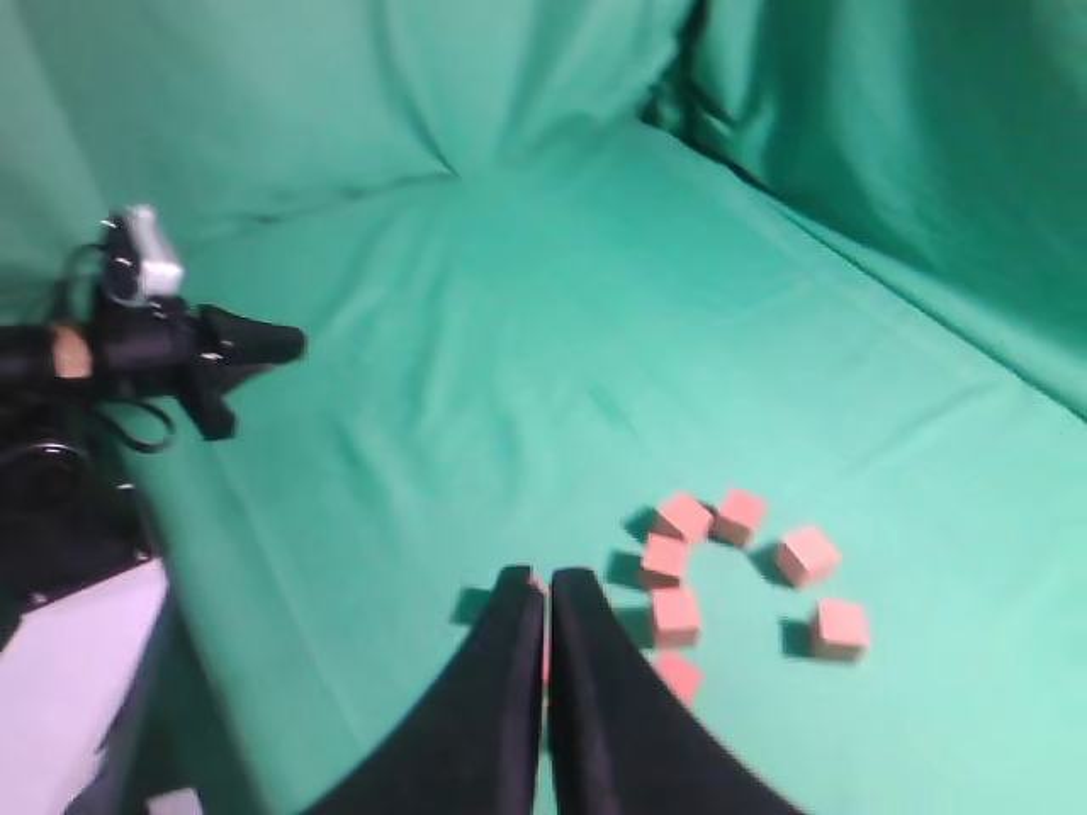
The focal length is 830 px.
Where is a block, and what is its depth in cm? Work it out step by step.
Pixel: (676, 620)
Endpoints: (674, 588), (677, 646)
Span in pixels = √((677 − 674)² + (646 − 588)²) = 58 px
Actual span ≈ 3.9 cm
Distance from the camera = focal length × actual span ÷ span in pixels = 830 × 3.9 ÷ 58 = 55.8 cm
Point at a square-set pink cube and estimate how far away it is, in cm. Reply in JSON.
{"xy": [685, 518], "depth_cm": 63.0}
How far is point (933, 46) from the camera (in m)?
0.779
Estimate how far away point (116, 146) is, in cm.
76.0
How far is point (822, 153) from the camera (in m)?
0.924
